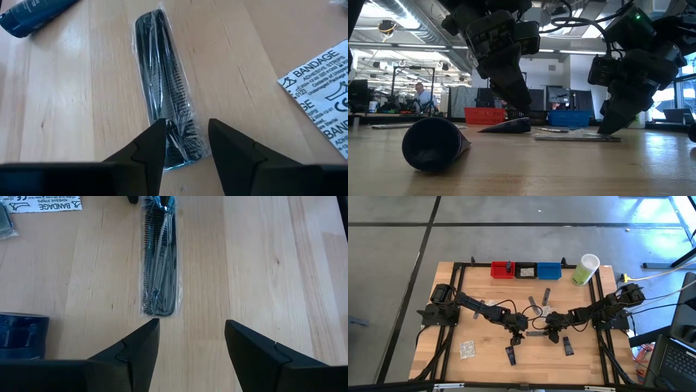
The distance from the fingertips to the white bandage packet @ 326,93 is 7 cm.
